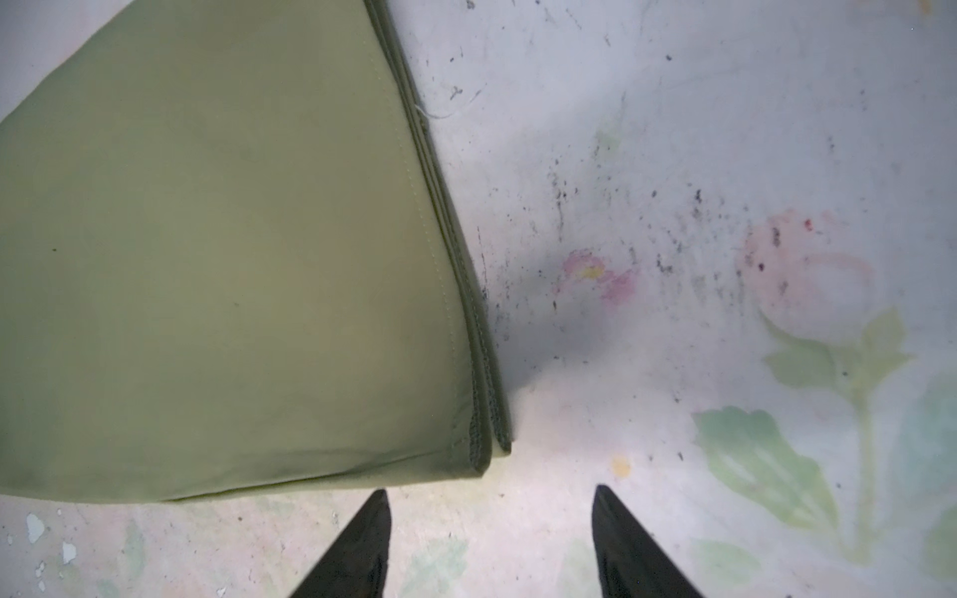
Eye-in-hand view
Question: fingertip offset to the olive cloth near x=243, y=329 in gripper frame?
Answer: 117 millimetres to the left / 6 millimetres up / 84 millimetres forward

